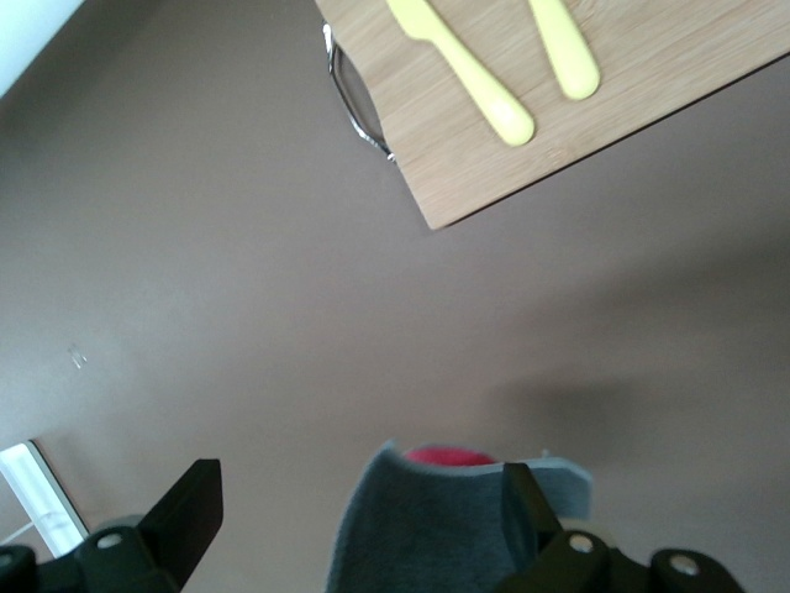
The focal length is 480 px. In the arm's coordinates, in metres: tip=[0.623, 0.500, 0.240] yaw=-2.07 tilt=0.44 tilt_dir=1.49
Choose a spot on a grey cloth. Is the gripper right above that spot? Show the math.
Grey cloth: pixel (432, 525)
Where the gripper would land: (375, 460)
Offset right in the picture ≈ 0.022 m
Offset up in the picture ≈ -0.023 m
Picture right, in the arm's axes = (cos(yaw), sin(yaw)) = (cos(-2.07), sin(-2.07)) = (-0.479, -0.878)
Picture up, in the arm's axes = (-sin(yaw), cos(yaw)) = (0.878, -0.479)
Move = offset right * picture right + offset up * picture up = 0.022 * (-0.479, -0.878) + (-0.023) * (0.878, -0.479) = (-0.031, -0.008) m
New position = tip + move = (0.623, 0.500) + (-0.031, -0.008) = (0.592, 0.492) m
Length of the move = sqrt((-0.031)^2 + (-0.008)^2) = 0.032 m
Lined up (within 0.02 m)? 0.032 >= 0.02, so no
